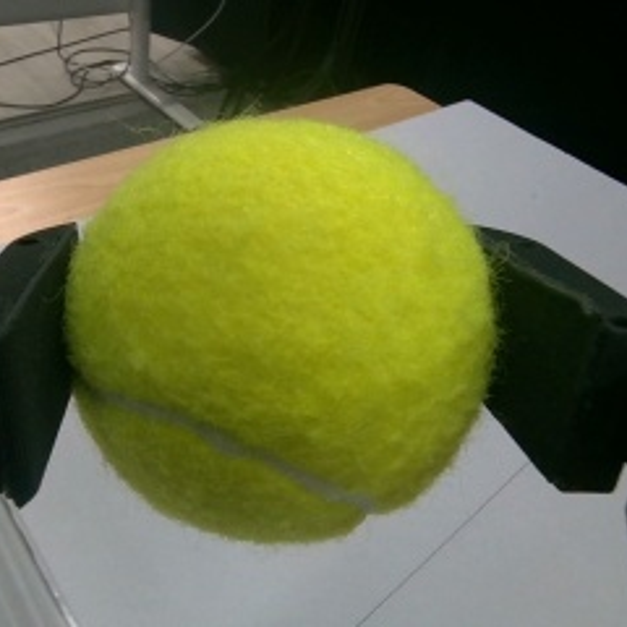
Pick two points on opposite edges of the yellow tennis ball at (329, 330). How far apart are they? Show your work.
Actual size: about 6.9 cm
Endpoints: (66, 330), (495, 330)
Size in the image = 495 - 66 = 429 px
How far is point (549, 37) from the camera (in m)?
1.089
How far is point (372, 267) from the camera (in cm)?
7.8
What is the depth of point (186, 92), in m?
2.138
